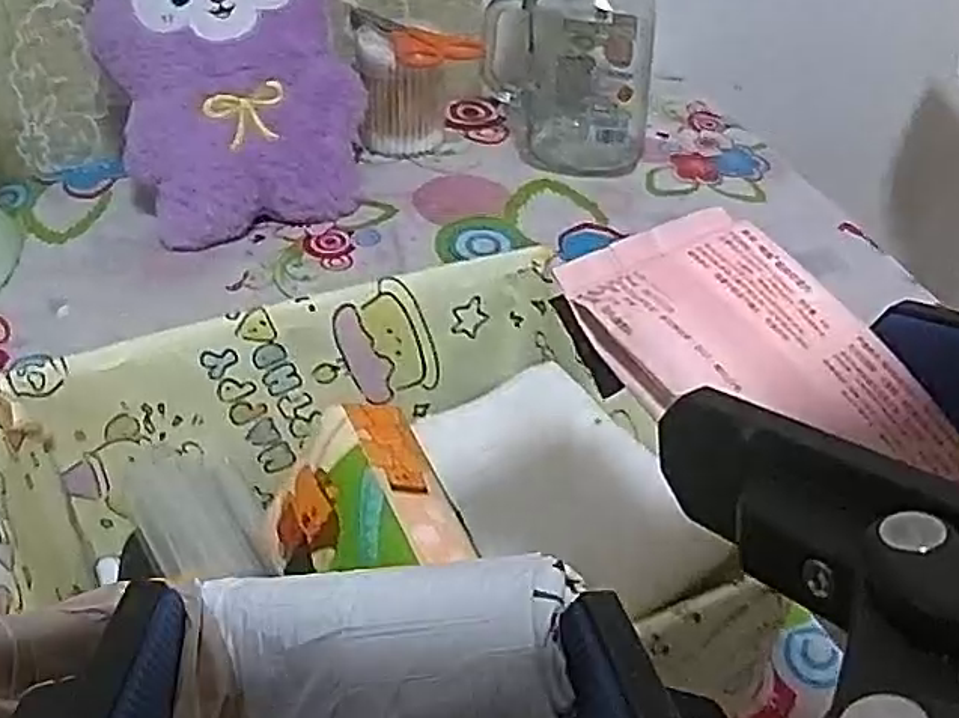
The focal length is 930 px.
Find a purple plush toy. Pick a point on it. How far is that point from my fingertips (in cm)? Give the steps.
Where the fingertips would meet: pixel (362, 607), depth ~ 13.1 cm
Purple plush toy: pixel (207, 23), depth ~ 47.0 cm
Ahead = object depth - fingertip depth = 47.0 - 13.1 = 33.9 cm
Right of the fingertips ~ -8.4 cm
Down from the fingertips ~ -21.9 cm
Straight-line distance = sqrt(ahead**2 + right**2 + down**2) = sqrt(33.9**2 + (-8.4)**2 + (-21.9)**2) = 41.2 cm
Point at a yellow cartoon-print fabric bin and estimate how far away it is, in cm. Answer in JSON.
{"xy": [232, 390], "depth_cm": 29.9}
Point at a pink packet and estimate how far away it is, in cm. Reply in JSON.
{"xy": [700, 301], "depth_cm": 13.4}
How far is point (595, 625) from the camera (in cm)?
10.1
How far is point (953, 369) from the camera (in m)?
0.121
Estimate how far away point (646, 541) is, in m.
0.225
